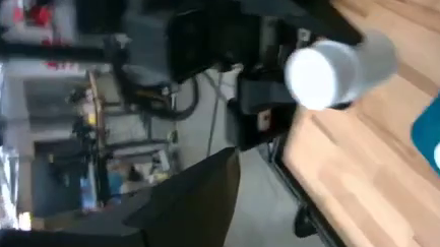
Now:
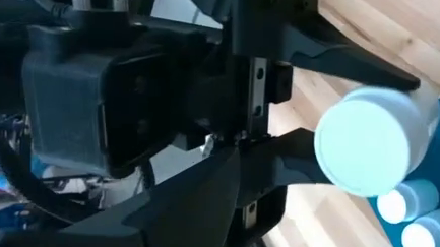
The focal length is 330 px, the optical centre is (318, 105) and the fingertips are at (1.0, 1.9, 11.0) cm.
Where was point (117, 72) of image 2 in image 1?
[177, 20]
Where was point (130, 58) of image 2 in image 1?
[185, 11]
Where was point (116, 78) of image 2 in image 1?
[176, 23]
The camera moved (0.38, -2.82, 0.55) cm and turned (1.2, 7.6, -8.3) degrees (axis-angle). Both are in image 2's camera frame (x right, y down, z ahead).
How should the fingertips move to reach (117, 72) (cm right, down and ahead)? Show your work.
Same point in image 1: (177, 20)
Lens distortion: small
Corrected for the turn = (177, 20) rotated by (-1.2, -7.6, 8.3) degrees = (138, -2)
Shift in y = -2 - 72 = -74 px
Pixels from centre = -2 - 105 = -107 px
Depth = (focal length * move down - pixels from centre * move ahead) / shift = (330 * (-2.82) - (-107) * 0.55) / (-74) = (-930.6 - (-58.85)) / (-74) = -871.75 / (-74) = 11.8 cm
Right of the camera = (x - centre x) * depth / focal length = (117 - 318) * 11.8 / 330 = -7.2 cm
Down from the camera = (y - centre y) * depth / focal length = (72 - 105) * 11.8 / 330 = -1.2 cm
Offset = (right, down, depth) - fingertips = (-7.2, -1.2, 11.8) - (1.0, 1.9, 11.0) = (-8.2, -3.1, 0.8) cm
If I closed now, would that point be between the fingertips? no
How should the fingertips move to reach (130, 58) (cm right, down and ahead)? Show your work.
Same point in image 1: (185, 11)
Lens distortion: small
Corrected for the turn = (185, 11) rotated by (-1.2, -7.6, 8.3) degrees = (148, -10)
Shift in y = -10 - 58 = -68 px
Pixels from centre = -10 - 105 = -115 px
Depth = (focal length * move down - pixels from centre * move ahead) / shift = (330 * (-2.82) - (-115) * 0.55) / (-68) = (-930.6 - (-63.25)) / (-68) = -867.35 / (-68) = 12.8 cm
Right of the camera = (x - centre x) * depth / focal length = (130 - 318) * 12.8 / 330 = -7.3 cm
Down from the camera = (y - centre y) * depth / focal length = (58 - 105) * 12.8 / 330 = -1.8 cm
Offset = (right, down, depth) - fingertips = (-7.3, -1.8, 12.8) - (1.0, 1.9, 11.0) = (-8.3, -3.7, 1.8) cm
If I closed now, would that point be between the fingertips? no
